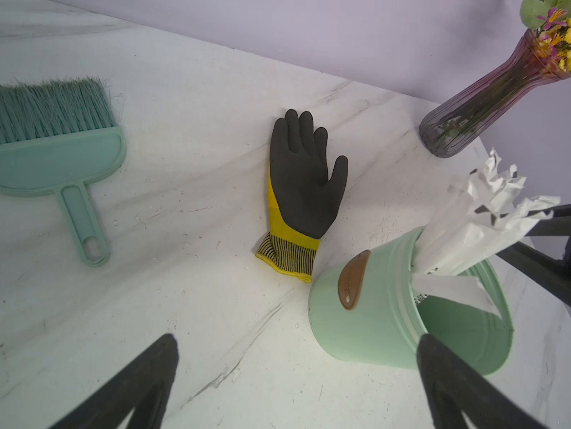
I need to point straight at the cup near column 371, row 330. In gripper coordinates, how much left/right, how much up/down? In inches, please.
It's 2.3 inches to the right and 3.2 inches down in the gripper's frame.
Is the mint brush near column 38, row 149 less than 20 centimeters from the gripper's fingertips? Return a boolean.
false
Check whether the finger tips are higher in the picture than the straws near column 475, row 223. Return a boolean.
False.
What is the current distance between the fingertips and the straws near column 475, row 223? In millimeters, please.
Estimated at 99 millimeters.
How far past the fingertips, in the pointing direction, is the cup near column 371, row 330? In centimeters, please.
7.1 centimeters or so.
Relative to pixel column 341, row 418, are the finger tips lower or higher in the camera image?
In the camera image, the finger tips appear higher than pixel column 341, row 418.
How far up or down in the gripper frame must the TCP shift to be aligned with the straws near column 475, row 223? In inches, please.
Move the gripper 1.2 inches up.
